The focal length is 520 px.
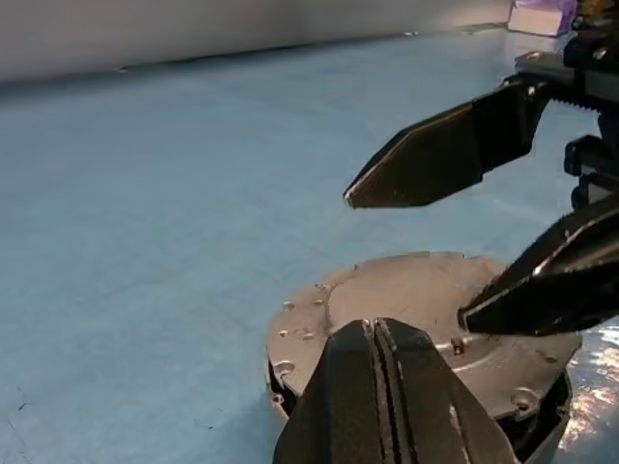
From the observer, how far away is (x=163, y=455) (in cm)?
15.6

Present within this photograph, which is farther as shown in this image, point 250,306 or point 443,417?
point 250,306

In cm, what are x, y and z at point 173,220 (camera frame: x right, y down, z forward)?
(-6.9, -0.6, 27.0)

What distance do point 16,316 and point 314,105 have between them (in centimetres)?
30.7

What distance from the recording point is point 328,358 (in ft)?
0.260

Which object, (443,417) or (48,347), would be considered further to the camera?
(48,347)

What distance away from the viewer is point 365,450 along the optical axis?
0.204 ft

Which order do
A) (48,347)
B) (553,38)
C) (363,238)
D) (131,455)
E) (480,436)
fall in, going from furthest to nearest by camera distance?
(553,38), (363,238), (48,347), (131,455), (480,436)

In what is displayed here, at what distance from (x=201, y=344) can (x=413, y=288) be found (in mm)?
88

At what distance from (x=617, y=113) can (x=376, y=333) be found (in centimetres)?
10.6

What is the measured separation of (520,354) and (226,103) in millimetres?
354

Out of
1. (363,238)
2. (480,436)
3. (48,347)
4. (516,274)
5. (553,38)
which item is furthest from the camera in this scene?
(553,38)

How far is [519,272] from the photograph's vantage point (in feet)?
0.334

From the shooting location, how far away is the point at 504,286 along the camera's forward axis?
0.349 ft

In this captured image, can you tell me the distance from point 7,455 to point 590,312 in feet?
0.535

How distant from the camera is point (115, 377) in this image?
0.181 m

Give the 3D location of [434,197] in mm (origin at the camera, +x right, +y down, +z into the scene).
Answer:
(40, -11, 166)

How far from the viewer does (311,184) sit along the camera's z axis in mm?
316

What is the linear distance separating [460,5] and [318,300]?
0.886m

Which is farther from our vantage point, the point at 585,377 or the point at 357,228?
the point at 357,228

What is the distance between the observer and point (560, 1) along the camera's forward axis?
911 millimetres

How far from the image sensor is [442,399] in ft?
0.229

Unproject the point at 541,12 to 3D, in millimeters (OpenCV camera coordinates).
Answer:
(405, -383, 916)
